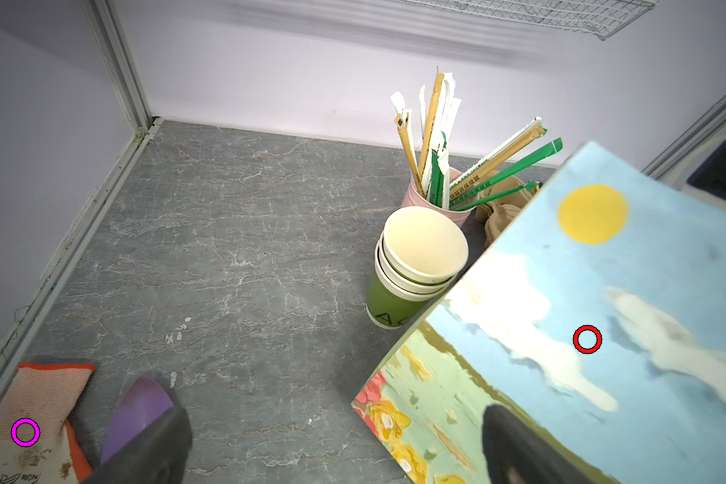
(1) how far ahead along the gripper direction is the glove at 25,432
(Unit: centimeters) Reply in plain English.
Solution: Looks like 12.5 centimetres.
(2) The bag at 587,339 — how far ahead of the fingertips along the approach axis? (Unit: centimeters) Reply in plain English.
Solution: Close to 6.4 centimetres.
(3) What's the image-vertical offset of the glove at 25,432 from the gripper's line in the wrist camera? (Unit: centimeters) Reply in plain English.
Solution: 17.7 centimetres down.
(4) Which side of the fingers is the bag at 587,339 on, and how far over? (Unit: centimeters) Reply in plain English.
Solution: Roughly 14.3 centimetres right for the bag at 587,339.
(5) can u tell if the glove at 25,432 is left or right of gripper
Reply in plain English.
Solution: left
